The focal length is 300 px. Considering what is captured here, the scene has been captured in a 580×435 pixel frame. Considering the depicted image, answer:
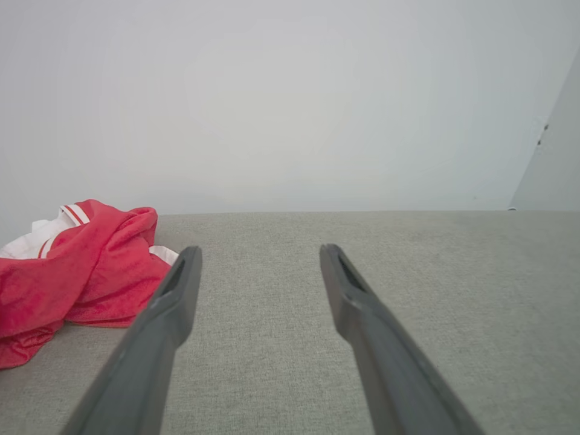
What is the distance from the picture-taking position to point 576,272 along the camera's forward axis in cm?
37.0

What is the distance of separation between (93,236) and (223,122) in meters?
0.36

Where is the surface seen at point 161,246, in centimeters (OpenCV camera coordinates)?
(-15.6, 3.6, 34.7)

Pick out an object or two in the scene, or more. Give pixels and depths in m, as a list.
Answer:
- garment (34, 296): 0.203 m

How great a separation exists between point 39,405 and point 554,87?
95.9 centimetres

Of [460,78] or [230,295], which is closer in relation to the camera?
[230,295]

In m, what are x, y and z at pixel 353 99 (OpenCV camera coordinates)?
(0.119, -0.223, 0.566)

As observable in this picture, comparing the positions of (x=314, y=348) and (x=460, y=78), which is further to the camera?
(x=460, y=78)

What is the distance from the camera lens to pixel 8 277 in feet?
0.63

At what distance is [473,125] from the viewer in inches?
25.55

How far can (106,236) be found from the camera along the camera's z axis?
0.796 ft

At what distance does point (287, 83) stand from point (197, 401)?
0.49m

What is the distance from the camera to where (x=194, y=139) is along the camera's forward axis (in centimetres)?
54.1

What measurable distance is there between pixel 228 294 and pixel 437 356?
0.628 feet

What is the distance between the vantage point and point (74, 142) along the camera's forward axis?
1.644 ft

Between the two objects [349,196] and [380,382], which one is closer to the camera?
[380,382]

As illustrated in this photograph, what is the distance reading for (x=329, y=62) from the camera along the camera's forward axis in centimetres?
52.4

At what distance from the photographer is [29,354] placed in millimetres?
227
